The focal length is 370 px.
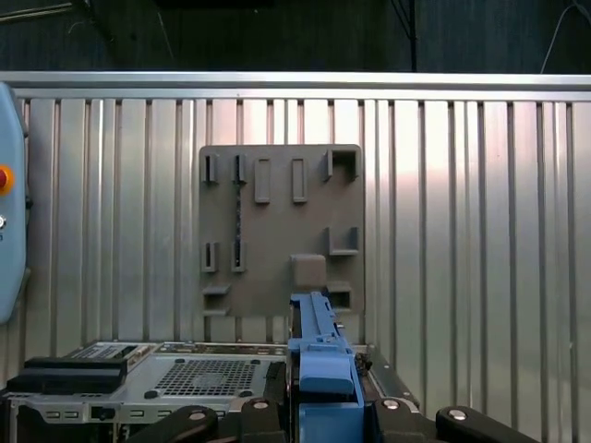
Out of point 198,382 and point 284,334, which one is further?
point 284,334

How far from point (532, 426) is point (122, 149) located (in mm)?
642

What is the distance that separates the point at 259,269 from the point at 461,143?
0.309 metres

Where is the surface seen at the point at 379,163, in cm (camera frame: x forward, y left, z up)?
(47.5, -10.9, 8.0)

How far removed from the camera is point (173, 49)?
4.297 ft

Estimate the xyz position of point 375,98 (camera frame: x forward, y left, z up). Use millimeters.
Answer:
(477, -104, 167)

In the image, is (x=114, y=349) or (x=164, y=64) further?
(x=164, y=64)

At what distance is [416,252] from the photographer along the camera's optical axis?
0.473m

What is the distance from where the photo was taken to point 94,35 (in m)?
1.310

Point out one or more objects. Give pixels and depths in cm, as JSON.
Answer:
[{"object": "disk", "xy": [323, 351], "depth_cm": 14.0}, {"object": "holder plate", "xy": [278, 231], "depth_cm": 46.1}]

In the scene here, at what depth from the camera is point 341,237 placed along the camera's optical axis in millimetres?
460

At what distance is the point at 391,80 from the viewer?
0.476m

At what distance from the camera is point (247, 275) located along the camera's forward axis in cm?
46.1

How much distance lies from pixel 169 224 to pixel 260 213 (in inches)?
4.70

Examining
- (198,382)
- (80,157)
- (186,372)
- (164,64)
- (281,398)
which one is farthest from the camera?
(164,64)

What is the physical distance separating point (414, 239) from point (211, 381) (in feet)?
0.974

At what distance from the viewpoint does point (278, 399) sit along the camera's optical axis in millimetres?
118

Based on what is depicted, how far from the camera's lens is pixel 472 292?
473 mm
